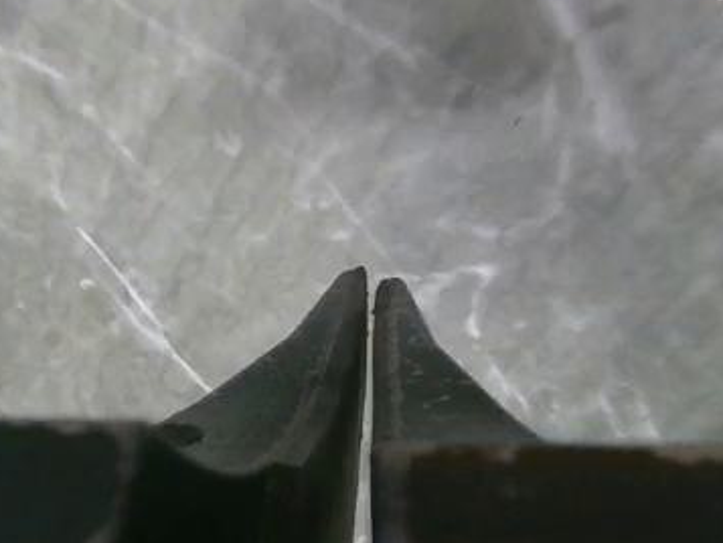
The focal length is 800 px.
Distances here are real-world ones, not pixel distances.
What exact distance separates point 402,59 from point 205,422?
0.11 meters

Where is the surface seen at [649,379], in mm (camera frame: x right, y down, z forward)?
(79, 30, 217)

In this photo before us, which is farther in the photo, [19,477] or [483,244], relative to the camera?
[483,244]

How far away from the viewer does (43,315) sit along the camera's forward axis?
224 millimetres

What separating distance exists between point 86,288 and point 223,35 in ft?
0.28

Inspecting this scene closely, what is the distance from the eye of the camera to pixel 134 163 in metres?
0.19

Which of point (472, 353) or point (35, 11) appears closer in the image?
point (35, 11)

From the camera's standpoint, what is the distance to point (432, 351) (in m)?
0.10

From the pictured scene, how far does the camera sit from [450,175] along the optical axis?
7.24 inches

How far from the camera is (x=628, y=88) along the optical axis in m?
0.17

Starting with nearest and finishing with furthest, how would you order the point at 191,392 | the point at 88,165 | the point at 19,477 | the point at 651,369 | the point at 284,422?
the point at 19,477, the point at 284,422, the point at 88,165, the point at 651,369, the point at 191,392

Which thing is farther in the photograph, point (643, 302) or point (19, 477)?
point (643, 302)

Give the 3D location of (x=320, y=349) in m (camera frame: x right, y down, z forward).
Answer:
(-0.005, 0.010, 0.106)

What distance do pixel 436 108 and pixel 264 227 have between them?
0.05m

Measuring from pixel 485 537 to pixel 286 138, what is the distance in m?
0.16

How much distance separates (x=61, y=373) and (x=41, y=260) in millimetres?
42

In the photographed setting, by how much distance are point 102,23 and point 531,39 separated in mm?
92

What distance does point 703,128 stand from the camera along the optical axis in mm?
170

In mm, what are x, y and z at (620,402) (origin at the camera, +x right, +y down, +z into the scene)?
(73, 37, 224)

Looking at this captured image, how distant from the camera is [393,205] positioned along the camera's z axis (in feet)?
0.63

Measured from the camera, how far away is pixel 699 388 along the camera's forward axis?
0.22 metres

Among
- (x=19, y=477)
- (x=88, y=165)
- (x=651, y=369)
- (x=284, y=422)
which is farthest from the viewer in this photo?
(x=651, y=369)

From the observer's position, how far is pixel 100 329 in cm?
22.5
